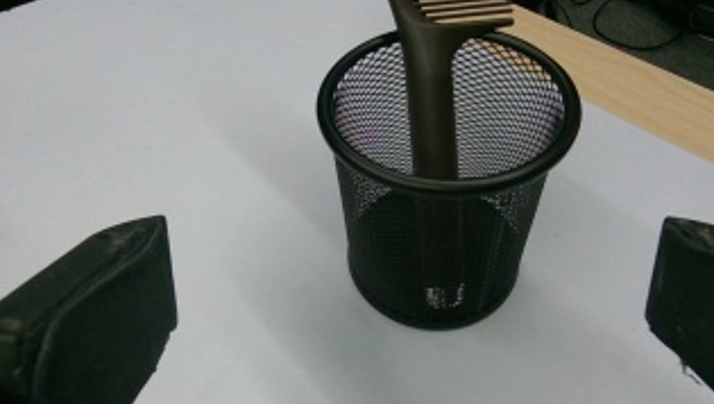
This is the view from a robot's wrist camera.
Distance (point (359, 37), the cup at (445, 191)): 26.0 centimetres
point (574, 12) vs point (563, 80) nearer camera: Point (563, 80)
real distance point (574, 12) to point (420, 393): 167.4 centimetres
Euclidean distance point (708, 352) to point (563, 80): 11.5 centimetres
